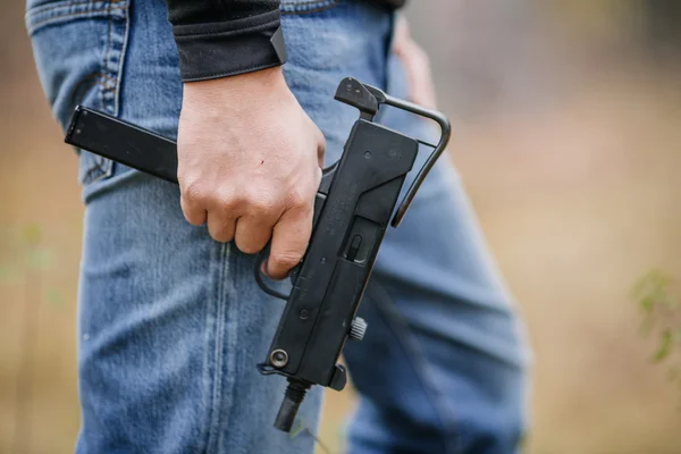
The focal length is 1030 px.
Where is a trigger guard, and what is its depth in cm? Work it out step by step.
Position in the image: (261, 275)
Opposite edges: (258, 253), (279, 299)
Size in pixels = sqrt((279 - 258)^2 + (299 - 253)^2) = 51 px
Physical size ≈ 3.7 cm
Distance from the camera = focal length * physical size / size in pixels = 1030 * 3.7 / 51 = 74.7 cm
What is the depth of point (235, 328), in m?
0.75
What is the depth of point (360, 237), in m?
0.78
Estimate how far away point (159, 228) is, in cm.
74.9
